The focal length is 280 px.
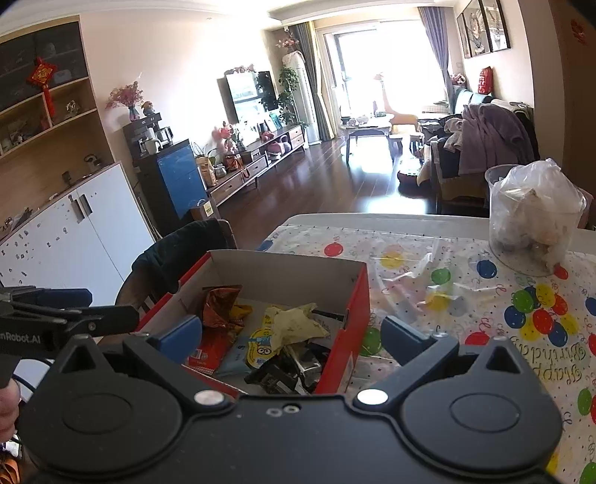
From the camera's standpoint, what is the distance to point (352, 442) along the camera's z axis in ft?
0.144

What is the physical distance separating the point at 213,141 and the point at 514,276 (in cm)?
316.1

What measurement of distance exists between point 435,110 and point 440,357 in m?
4.731

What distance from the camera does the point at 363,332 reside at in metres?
0.370

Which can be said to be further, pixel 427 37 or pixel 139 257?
pixel 427 37

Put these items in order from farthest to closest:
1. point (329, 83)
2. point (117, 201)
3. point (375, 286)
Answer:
point (329, 83), point (117, 201), point (375, 286)

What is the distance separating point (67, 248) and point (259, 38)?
13.204 ft

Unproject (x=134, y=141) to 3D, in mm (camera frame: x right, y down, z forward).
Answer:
(-1337, -957, 1941)

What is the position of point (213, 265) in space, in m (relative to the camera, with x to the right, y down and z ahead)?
(-0.142, 0.020, 0.489)

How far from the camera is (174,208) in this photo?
2149 mm

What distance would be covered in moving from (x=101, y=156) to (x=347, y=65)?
4041 mm

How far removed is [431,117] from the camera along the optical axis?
325.4 cm

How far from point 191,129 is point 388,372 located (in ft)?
9.730

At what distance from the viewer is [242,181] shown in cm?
293.7

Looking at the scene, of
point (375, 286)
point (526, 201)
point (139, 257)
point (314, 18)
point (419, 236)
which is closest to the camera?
point (526, 201)

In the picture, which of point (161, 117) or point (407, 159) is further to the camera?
point (407, 159)

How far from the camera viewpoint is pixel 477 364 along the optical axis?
6.3 cm

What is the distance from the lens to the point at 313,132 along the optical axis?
4495 millimetres

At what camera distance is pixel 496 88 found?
1.858m

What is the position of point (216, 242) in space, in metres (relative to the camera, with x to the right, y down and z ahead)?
(-0.227, -0.036, 0.813)

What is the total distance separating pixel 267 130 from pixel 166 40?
78.54 inches

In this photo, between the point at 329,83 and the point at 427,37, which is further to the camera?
the point at 329,83

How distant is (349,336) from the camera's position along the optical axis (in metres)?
0.306
